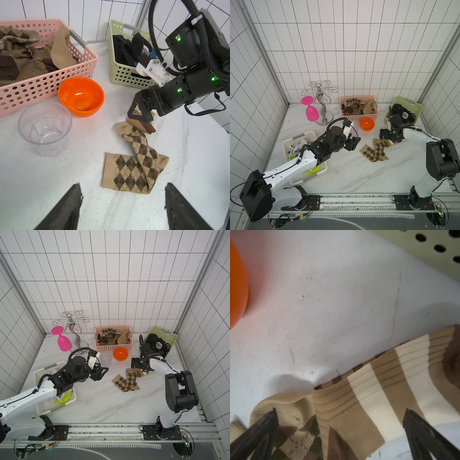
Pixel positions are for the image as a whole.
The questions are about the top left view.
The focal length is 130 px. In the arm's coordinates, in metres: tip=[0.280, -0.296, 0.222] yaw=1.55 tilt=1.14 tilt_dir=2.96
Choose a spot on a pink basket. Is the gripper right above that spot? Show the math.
Pink basket: pixel (95, 57)
Going straight down, the gripper lands at: (85, 207)
Error right in the image ≈ -0.031 m (measured parallel to the ground, though from here the point appears right of the landing spot)
Error up in the image ≈ 0.323 m
Image right, in the arm's axes = (cos(yaw), sin(yaw)) = (cos(1.55), sin(1.55)) = (0.021, 1.000)
Image up, in the arm's axes = (-sin(yaw), cos(yaw)) = (-1.000, 0.021)
Move = error right * image right + error up * image up = -0.031 * (0.021, 1.000) + 0.323 * (-1.000, 0.021) = (-0.324, -0.024) m
New position = tip + move = (0.280, -0.296) + (-0.324, -0.024) = (-0.044, -0.320) m
Length of the move = sqrt((-0.324)^2 + (-0.024)^2) = 0.325 m
Lined up (within 0.02 m)? 0.325 >= 0.02, so no
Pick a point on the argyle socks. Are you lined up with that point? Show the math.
Argyle socks: pixel (127, 173)
Going straight down, the gripper lands at: (85, 207)
Error right in the image ≈ 0.088 m
Error up in the image ≈ 0.064 m
Image right, in the arm's axes = (cos(yaw), sin(yaw)) = (cos(1.55), sin(1.55)) = (0.021, 1.000)
Image up, in the arm's axes = (-sin(yaw), cos(yaw)) = (-1.000, 0.021)
Move = error right * image right + error up * image up = 0.088 * (0.021, 1.000) + 0.064 * (-1.000, 0.021) = (-0.062, 0.089) m
New position = tip + move = (0.280, -0.296) + (-0.062, 0.089) = (0.218, -0.207) m
Length of the move = sqrt((-0.062)^2 + 0.089^2) = 0.108 m
Lined up (within 0.02 m)? 0.108 >= 0.02, so no
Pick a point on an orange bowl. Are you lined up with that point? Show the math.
Orange bowl: pixel (81, 95)
Going straight down, the gripper lands at: (85, 207)
Error right in the image ≈ -0.050 m
Error up in the image ≈ 0.243 m
Image right, in the arm's axes = (cos(yaw), sin(yaw)) = (cos(1.55), sin(1.55)) = (0.021, 1.000)
Image up, in the arm's axes = (-sin(yaw), cos(yaw)) = (-1.000, 0.021)
Move = error right * image right + error up * image up = -0.050 * (0.021, 1.000) + 0.243 * (-1.000, 0.021) = (-0.244, -0.045) m
New position = tip + move = (0.280, -0.296) + (-0.244, -0.045) = (0.036, -0.341) m
Length of the move = sqrt((-0.244)^2 + (-0.045)^2) = 0.248 m
Lined up (within 0.02 m)? 0.248 >= 0.02, so no
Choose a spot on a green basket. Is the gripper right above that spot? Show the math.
Green basket: pixel (119, 73)
Going straight down, the gripper lands at: (85, 207)
Error right in the image ≈ 0.055 m
Error up in the image ≈ 0.339 m
Image right, in the arm's axes = (cos(yaw), sin(yaw)) = (cos(1.55), sin(1.55)) = (0.021, 1.000)
Image up, in the arm's axes = (-sin(yaw), cos(yaw)) = (-1.000, 0.021)
Move = error right * image right + error up * image up = 0.055 * (0.021, 1.000) + 0.339 * (-1.000, 0.021) = (-0.338, 0.062) m
New position = tip + move = (0.280, -0.296) + (-0.338, 0.062) = (-0.058, -0.234) m
Length of the move = sqrt((-0.338)^2 + 0.062^2) = 0.344 m
Lined up (within 0.02 m)? 0.344 >= 0.02, so no
